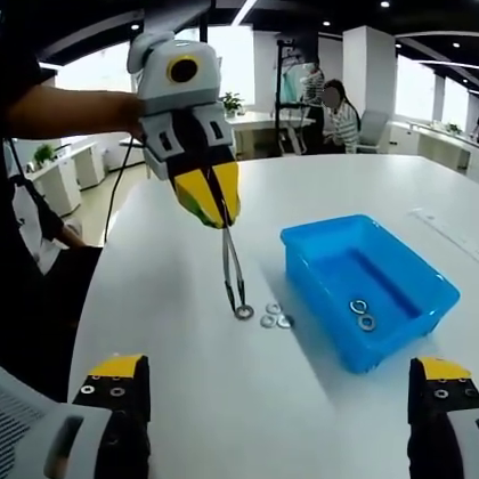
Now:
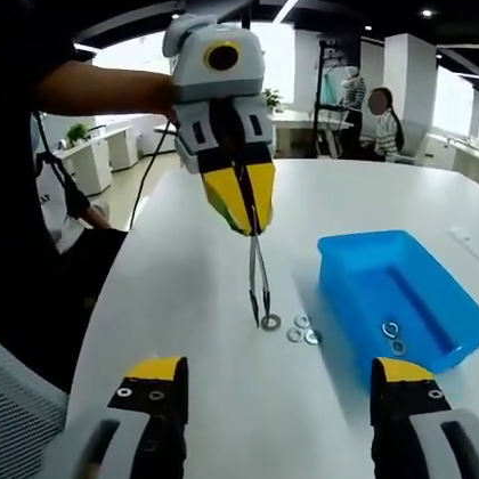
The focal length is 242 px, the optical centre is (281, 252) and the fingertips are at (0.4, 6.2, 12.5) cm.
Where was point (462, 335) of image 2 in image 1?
[429, 305]
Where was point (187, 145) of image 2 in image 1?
[156, 153]
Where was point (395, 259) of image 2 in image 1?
[356, 242]
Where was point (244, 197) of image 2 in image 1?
[213, 194]
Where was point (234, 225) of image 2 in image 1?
[206, 220]
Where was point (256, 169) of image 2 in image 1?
[221, 168]
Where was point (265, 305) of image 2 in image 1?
[240, 294]
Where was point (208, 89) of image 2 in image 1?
[170, 101]
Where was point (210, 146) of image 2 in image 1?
[177, 152]
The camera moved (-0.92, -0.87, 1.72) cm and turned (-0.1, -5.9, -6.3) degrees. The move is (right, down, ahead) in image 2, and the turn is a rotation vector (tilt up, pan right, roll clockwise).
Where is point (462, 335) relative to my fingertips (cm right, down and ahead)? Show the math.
Same point in image 1: (429, 305)
Lens distortion: too large to triangulate
Depth by eye ≈ 17.6 cm
Right of the camera ≈ 17.6 cm
Down from the camera ≈ 8.1 cm
Offset = (right, down, depth) − fingertips = (17.6, 8.1, 17.6) − (0.4, 6.2, 12.5) = (17.2, 1.9, 5.1) cm
Between the fingers? no
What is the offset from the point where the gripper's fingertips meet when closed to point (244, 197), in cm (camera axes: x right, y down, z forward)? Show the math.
Same point in image 1: (213, 194)
Lens distortion: small
Without the rotation = (213, 194) rotated by (0.1, 5.9, 6.3) degrees = (246, 189)
Shift in y = 189 − 197 = -8 px, too small to triangulate
Depth by eye ≈ 15.7 cm
Right of the camera ≈ -2.5 cm
Down from the camera ≈ -3.7 cm
Offset = (right, down, depth) − fingertips = (-2.5, -3.7, 15.7) − (0.4, 6.2, 12.5) = (-2.9, -9.9, 3.2) cm
Between the fingers? no
